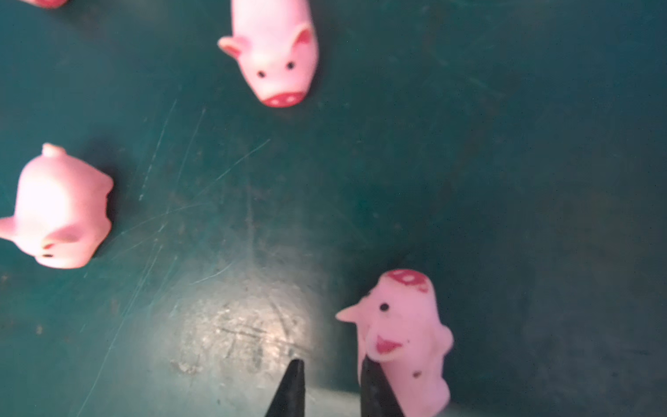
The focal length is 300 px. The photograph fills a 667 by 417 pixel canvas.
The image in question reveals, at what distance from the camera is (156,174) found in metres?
0.14

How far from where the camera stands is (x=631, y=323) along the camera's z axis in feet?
0.37

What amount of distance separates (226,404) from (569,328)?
0.473ft

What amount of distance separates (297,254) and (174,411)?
0.294 feet

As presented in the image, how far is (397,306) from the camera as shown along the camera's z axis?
0.10 metres

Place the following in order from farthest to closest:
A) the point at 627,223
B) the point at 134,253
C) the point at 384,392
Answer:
the point at 134,253 > the point at 627,223 > the point at 384,392

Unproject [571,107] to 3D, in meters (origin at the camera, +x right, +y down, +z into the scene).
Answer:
(0.091, -0.036, 0.116)

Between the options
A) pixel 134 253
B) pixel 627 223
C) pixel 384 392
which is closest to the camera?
pixel 384 392

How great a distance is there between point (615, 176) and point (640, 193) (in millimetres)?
10

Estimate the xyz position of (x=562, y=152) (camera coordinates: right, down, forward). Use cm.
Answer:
(8.8, -2.0, 11.7)

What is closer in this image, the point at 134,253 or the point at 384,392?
the point at 384,392

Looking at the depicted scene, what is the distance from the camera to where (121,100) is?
139 mm

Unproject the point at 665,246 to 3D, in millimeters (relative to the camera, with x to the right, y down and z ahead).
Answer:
(121, 13, 113)

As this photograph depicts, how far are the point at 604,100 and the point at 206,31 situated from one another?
0.17m

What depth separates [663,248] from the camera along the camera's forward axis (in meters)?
0.11

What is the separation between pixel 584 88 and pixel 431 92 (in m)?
0.06

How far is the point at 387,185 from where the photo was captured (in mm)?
124

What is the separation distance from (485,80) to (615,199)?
6.3 centimetres

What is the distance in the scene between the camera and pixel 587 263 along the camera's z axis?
116mm

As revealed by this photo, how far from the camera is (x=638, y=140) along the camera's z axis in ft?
0.37

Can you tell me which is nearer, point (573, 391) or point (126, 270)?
point (573, 391)

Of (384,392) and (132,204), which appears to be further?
(132,204)

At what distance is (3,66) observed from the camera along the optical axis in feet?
0.48
